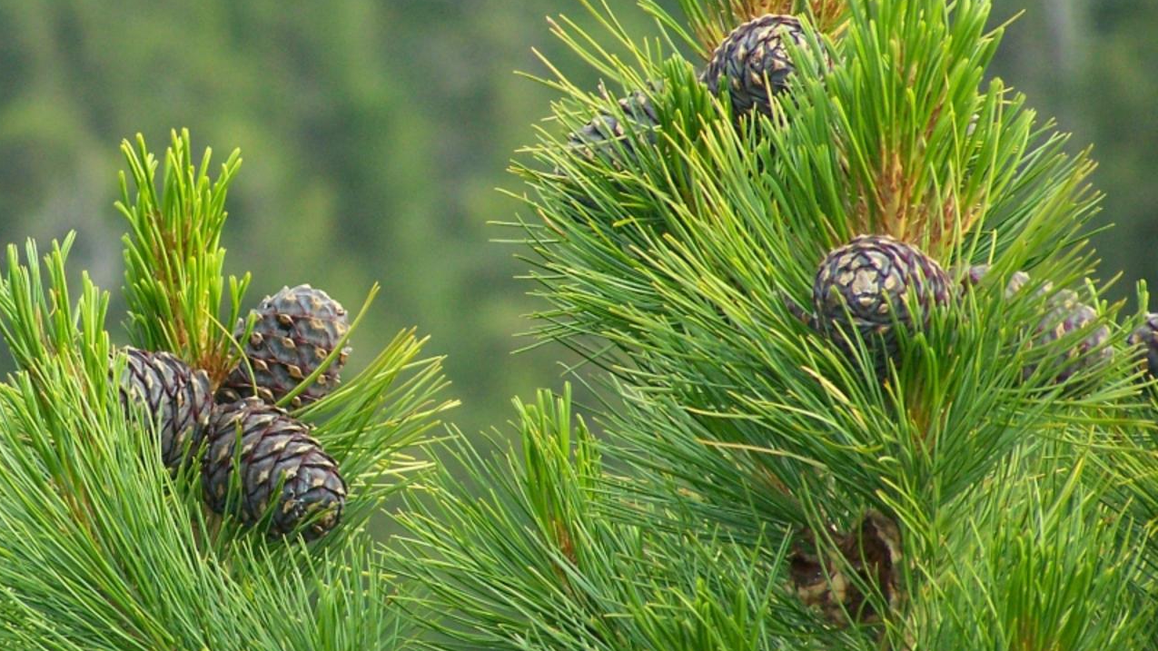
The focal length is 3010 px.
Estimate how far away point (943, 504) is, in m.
1.205
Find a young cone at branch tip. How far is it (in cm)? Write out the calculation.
Pixel: (875, 292)
Edge pixels: (797, 315), (944, 271)
Size in pixels = sqrt((944 - 797)^2 + (315 - 271)^2) = 153 px
Real size ≈ 5.9 cm
Distance = focal length * real size / size in pixels = 3010 * 5.9 / 153 = 116.1 cm
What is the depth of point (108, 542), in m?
1.226
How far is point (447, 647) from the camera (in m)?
1.347
